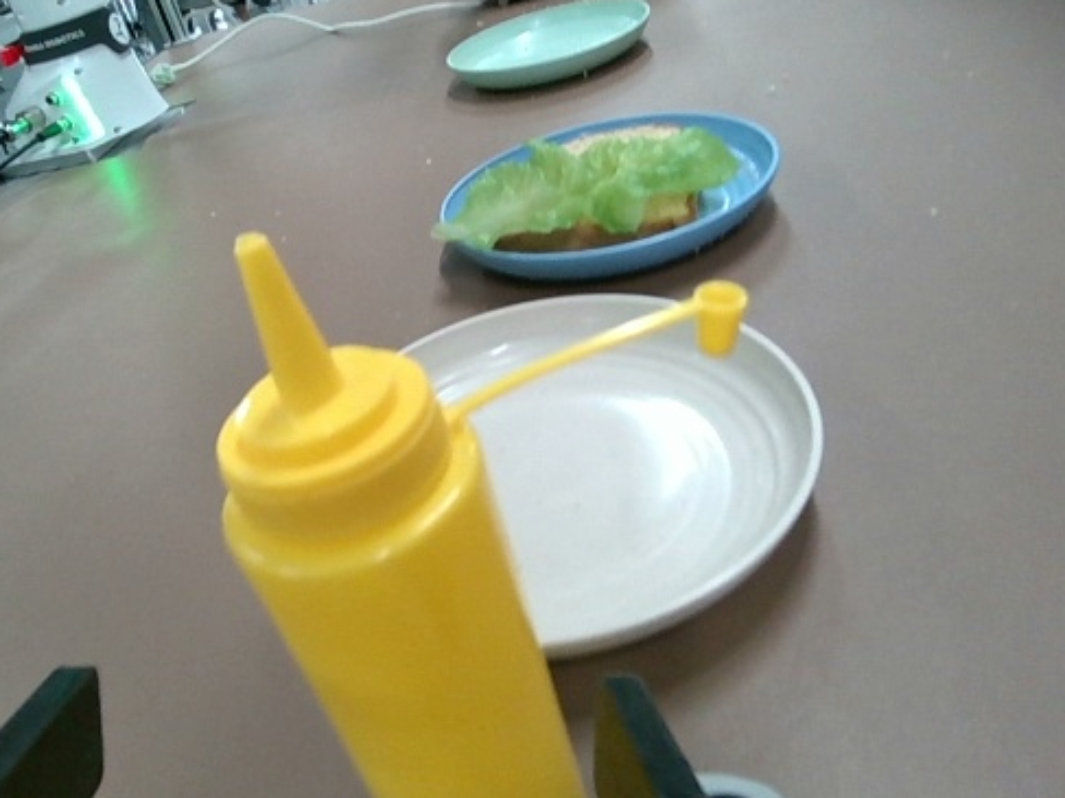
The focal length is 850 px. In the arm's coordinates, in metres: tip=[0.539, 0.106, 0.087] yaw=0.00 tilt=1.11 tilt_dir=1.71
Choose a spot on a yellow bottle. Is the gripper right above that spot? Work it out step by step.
Yellow bottle: pixel (359, 523)
Where the gripper would land: (356, 691)
Offset right in the image ~ 0.017 m
Offset up in the image ~ -0.007 m, ignoring height (the point only appears above the landing spot because of the viewpoint)
Image right, in the arm's axes = (cos(yaw), sin(yaw)) = (cos(0.00), sin(0.00)) = (1.000, 0.000)
Image up, in the arm's axes = (-sin(yaw), cos(yaw)) = (0.000, 1.000)
Move = offset right * image right + offset up * image up = 0.017 * (1.000, 0.000) + (-0.007) * (0.000, 1.000) = (0.017, -0.007) m
New position = tip + move = (0.539, 0.106) + (0.017, -0.007) = (0.556, 0.099) m
Length of the move = sqrt(0.017**2 + (-0.007)**2) = 0.018 m
Lined up (within 0.02 m)? 0.018 < 0.02, so yes
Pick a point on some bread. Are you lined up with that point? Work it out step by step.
Bread: pixel (672, 210)
Where the gripper would land: (356, 691)
Offset right in the image ~ 0.139 m
Offset up in the image ~ 0.325 m
Image right, in the arm's axes = (cos(yaw), sin(yaw)) = (cos(0.00), sin(0.00)) = (1.000, 0.000)
Image up, in the arm's axes = (-sin(yaw), cos(yaw)) = (0.000, 1.000)
Move = offset right * image right + offset up * image up = 0.139 * (1.000, 0.000) + 0.325 * (0.000, 1.000) = (0.139, 0.325) m
New position = tip + move = (0.539, 0.106) + (0.139, 0.325) = (0.678, 0.431) m
Length of the move = sqrt(0.139**2 + 0.325**2) = 0.353 m
Lined up (within 0.02 m)? 0.353 >= 0.02, so no
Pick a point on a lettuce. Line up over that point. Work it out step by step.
Lettuce: pixel (560, 189)
Where the gripper would land: (356, 691)
Offset right in the image ~ 0.086 m
Offset up in the image ~ 0.352 m
Image right, in the arm's axes = (cos(yaw), sin(yaw)) = (cos(0.00), sin(0.00)) = (1.000, 0.000)
Image up, in the arm's axes = (-sin(yaw), cos(yaw)) = (0.000, 1.000)
Move = offset right * image right + offset up * image up = 0.086 * (1.000, 0.000) + 0.352 * (0.000, 1.000) = (0.086, 0.352) m
New position = tip + move = (0.539, 0.106) + (0.086, 0.352) = (0.625, 0.458) m
Length of the move = sqrt(0.086**2 + 0.352**2) = 0.362 m
Lined up before the move (within 0.02 m)? 0.362 >= 0.02, so no
